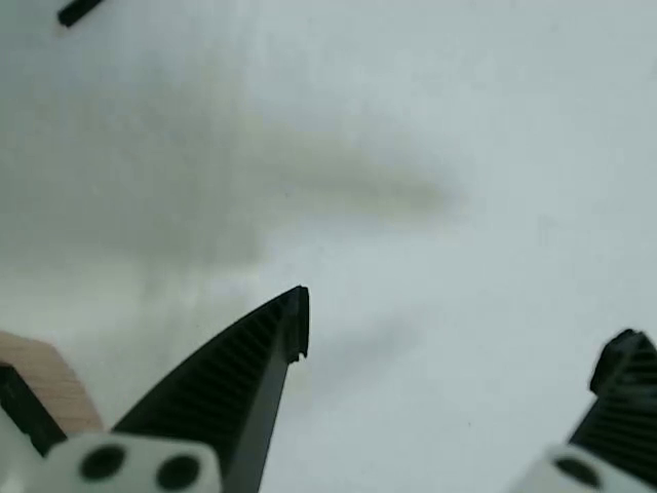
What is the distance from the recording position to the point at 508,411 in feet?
0.633

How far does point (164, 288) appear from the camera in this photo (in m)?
0.137

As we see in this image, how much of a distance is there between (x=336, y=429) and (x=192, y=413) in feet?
0.331

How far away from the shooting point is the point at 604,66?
14.8 cm

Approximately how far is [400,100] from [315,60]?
27 mm

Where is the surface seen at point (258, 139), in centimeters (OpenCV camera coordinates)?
(-1.8, -2.8, 12.8)

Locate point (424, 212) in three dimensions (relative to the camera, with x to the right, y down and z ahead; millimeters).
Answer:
(33, -9, 150)

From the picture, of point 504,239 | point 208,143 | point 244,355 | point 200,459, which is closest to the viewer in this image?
point 200,459

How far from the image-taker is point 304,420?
16.7 cm

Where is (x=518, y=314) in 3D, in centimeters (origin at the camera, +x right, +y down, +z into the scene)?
(7.3, 2.8, 17.5)

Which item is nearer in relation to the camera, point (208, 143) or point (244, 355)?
point (244, 355)

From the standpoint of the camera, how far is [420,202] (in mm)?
148

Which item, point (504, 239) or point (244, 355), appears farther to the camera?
point (504, 239)

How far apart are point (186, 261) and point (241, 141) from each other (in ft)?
0.126

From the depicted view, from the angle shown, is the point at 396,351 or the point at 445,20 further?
the point at 396,351

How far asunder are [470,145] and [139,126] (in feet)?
0.317

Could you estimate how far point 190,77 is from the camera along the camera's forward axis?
0.389ft

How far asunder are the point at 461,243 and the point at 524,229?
0.024m

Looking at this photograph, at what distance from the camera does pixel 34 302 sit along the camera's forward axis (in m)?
0.128

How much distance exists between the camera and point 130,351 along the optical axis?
0.141 m

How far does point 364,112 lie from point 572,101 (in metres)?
0.070

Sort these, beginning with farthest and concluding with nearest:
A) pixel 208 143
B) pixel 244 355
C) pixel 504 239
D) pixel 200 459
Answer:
pixel 504 239
pixel 208 143
pixel 244 355
pixel 200 459

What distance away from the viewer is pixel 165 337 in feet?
0.466
